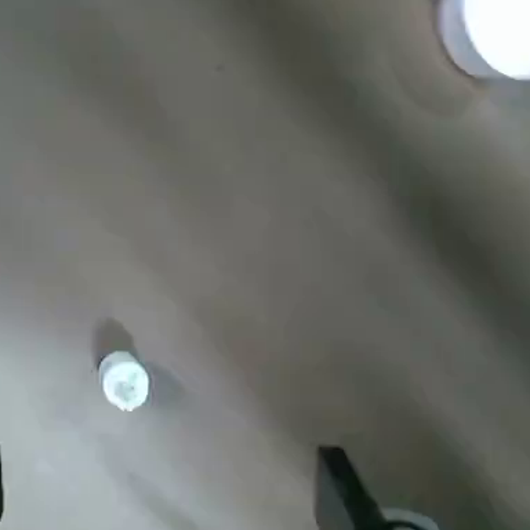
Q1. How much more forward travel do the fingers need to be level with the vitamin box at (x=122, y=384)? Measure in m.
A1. 0.23 meters from the fingertips.

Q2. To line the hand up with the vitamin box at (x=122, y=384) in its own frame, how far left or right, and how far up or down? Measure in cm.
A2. The alignment correction needed for the vitamin box at (x=122, y=384) in the gripper frame is 5 centimeters left and 6 centimeters down.

